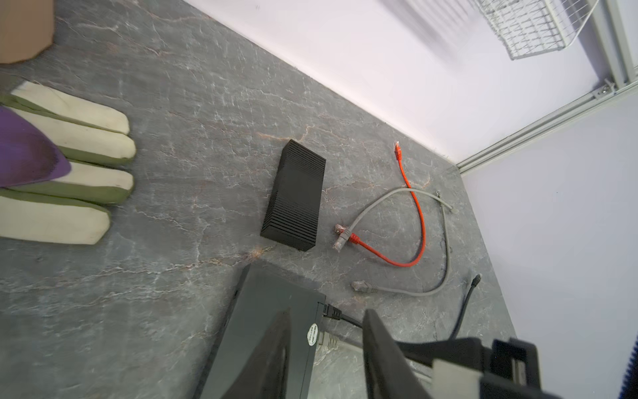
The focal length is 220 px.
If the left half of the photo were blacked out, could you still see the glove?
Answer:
no
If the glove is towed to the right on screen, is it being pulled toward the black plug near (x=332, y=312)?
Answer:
yes
